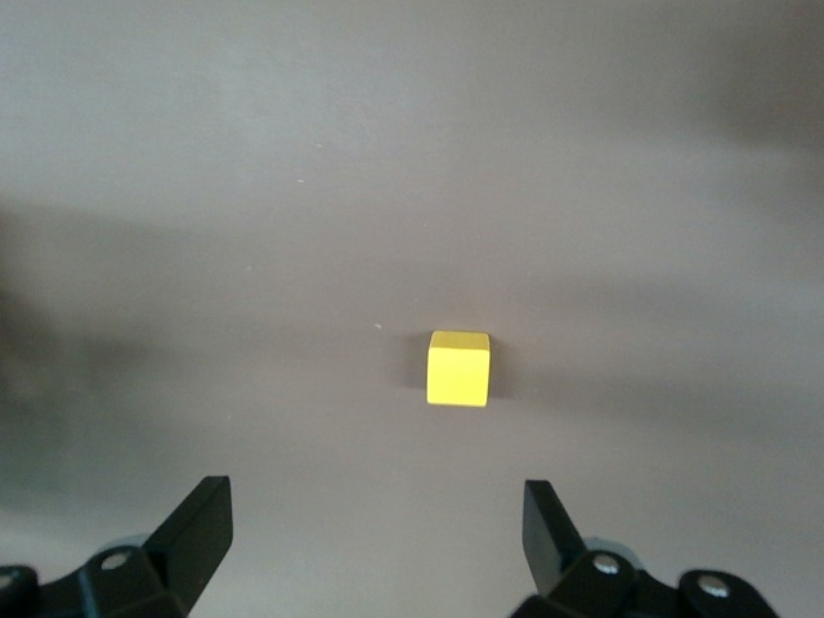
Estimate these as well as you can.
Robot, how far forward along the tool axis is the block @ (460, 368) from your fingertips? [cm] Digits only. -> 23.9
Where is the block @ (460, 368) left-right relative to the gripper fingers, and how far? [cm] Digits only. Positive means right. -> 4.9
